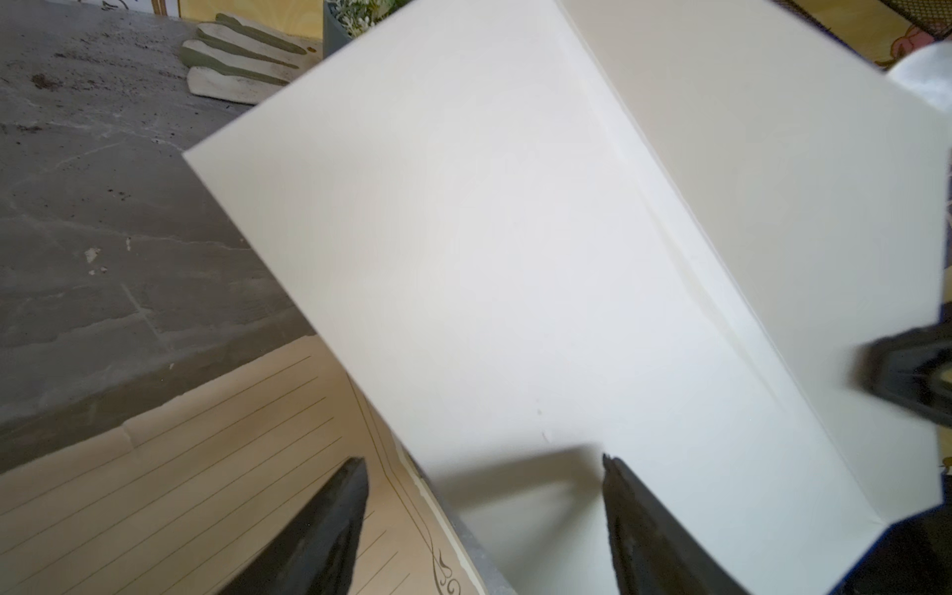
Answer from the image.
the letter paper at pixel 206,463 side relative to gripper (left/right)	Left
vertical error from the tool axis to the white envelope at pixel 514,232, wrist view	Up by 6 cm
the white envelope at pixel 514,232 range from camera	9 cm
L/R offset from the fingertips to the white envelope at pixel 514,232	Right by 1 cm
estimated depth of the letter paper at pixel 206,463	15 cm
